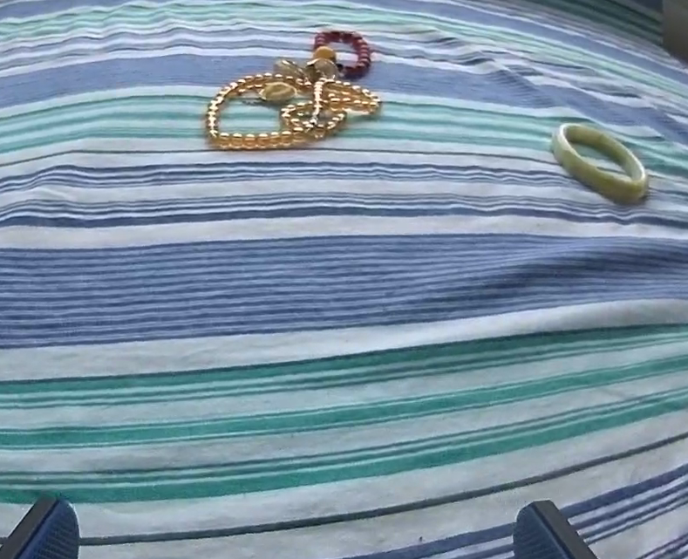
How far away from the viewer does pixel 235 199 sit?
248mm

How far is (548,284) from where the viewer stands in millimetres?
244

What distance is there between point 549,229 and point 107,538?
251mm

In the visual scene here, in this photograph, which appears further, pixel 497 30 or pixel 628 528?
pixel 497 30

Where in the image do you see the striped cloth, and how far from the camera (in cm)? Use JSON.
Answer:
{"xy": [298, 299], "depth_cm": 21.2}

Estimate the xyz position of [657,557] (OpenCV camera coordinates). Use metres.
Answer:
(0.121, 0.097, 0.157)

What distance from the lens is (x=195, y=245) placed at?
22.3 centimetres

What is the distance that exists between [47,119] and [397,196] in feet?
0.685

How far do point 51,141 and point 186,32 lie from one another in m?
0.175

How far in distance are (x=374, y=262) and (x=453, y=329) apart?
0.045 m

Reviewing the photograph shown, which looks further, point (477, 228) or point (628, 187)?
point (628, 187)

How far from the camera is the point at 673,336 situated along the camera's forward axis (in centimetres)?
24.1

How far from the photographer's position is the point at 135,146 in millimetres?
267

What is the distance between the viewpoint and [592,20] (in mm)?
689

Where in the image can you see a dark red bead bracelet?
(348, 51)

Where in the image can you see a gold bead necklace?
[289, 118]

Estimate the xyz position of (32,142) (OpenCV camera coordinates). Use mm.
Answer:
(-170, -83, 260)

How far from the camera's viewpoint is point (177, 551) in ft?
0.447

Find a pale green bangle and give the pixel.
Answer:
[601,161]

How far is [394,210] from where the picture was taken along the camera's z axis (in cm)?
26.1

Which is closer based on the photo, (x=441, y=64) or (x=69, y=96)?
(x=69, y=96)
